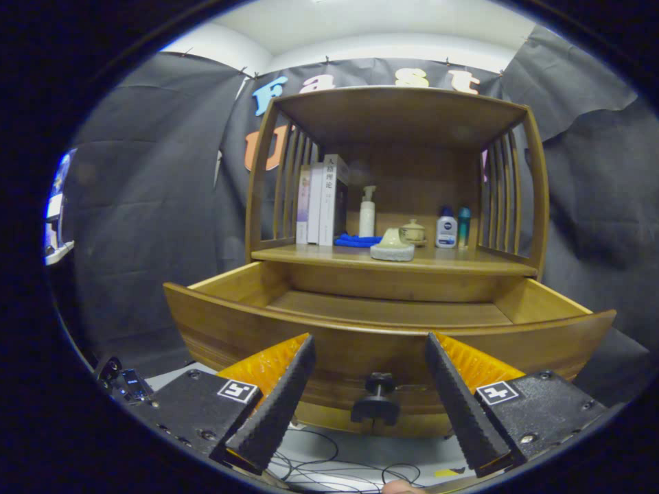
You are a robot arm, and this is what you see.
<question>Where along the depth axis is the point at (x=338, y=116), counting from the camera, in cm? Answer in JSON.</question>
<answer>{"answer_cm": 46}</answer>
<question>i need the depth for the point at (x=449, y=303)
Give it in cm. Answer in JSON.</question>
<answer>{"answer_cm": 41}</answer>
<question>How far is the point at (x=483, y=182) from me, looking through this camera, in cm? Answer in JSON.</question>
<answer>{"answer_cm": 52}</answer>
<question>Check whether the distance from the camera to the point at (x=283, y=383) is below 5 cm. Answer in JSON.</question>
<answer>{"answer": false}</answer>
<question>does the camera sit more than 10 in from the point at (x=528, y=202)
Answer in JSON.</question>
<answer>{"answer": true}</answer>
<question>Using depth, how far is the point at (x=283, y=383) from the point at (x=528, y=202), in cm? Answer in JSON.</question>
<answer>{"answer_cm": 114}</answer>
